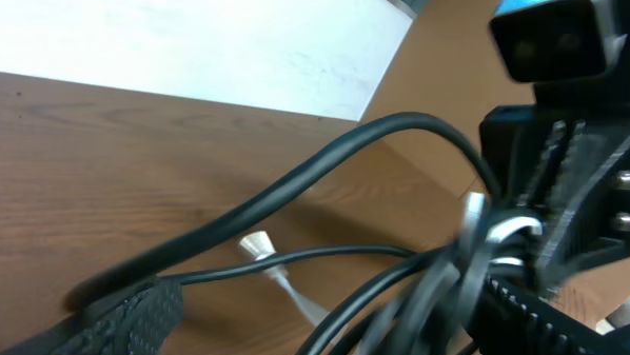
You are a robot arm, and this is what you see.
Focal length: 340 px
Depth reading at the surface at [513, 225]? The depth at the surface at [513, 225] is 10.9 cm.
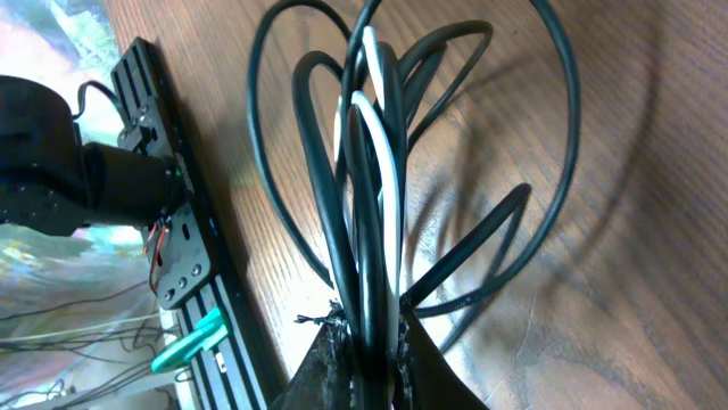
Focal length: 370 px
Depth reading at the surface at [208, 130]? The depth at the surface at [208, 130] is 35.0 cm.
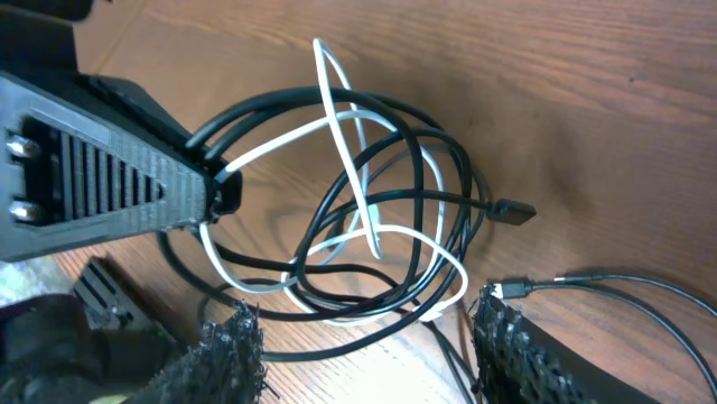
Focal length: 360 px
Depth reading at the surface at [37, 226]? The depth at the surface at [37, 226] is 11.9 cm.
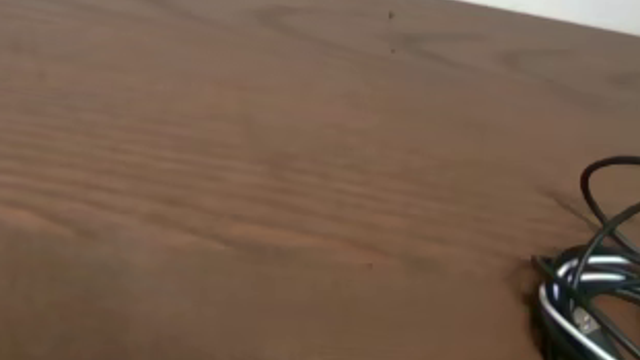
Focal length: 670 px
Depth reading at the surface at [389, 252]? The depth at the surface at [389, 252] is 34.2 cm.
